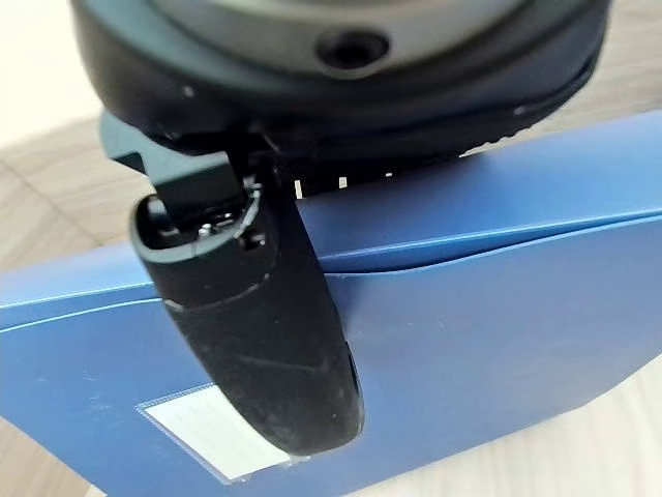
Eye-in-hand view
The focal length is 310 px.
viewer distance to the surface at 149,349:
9.2 cm
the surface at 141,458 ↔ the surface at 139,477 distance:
1.8 cm
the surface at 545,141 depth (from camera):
9.8 cm
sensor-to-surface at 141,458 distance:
12.8 cm
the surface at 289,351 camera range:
6.9 cm
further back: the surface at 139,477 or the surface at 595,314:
The surface at 139,477
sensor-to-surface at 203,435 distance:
12.4 cm
